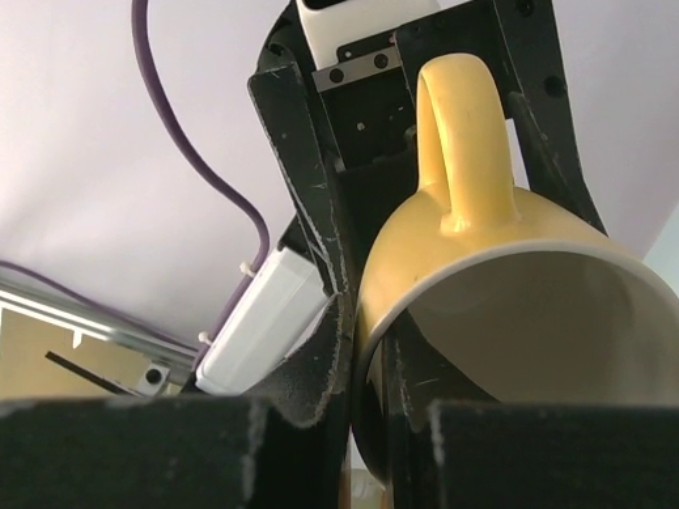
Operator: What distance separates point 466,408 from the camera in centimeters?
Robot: 3.3 centimetres
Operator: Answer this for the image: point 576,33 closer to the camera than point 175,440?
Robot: no
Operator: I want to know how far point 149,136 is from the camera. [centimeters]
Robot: 70.2 centimetres
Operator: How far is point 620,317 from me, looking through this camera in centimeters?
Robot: 14.2 centimetres
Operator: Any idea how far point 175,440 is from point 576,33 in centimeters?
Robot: 68.0 centimetres
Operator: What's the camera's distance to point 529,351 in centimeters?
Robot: 17.6 centimetres
